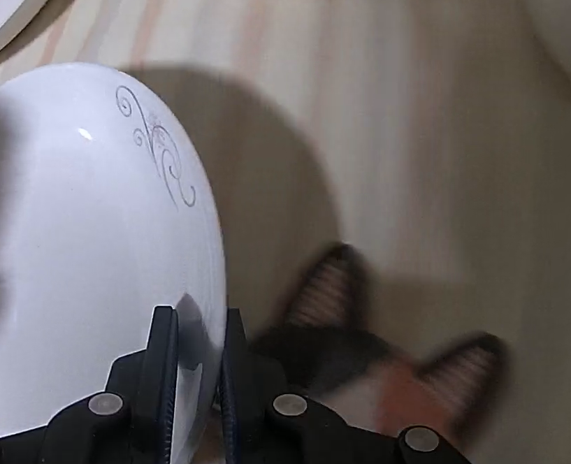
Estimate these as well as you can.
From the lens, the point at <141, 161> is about 5 inches away.
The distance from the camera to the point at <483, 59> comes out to 6 inches.
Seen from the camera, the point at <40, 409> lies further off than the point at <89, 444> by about 3 inches.
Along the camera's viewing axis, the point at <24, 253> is 6 inches out.
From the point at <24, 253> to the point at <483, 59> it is 8 inches.
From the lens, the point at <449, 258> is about 6 inches away.
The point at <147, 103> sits 5 inches from the camera.
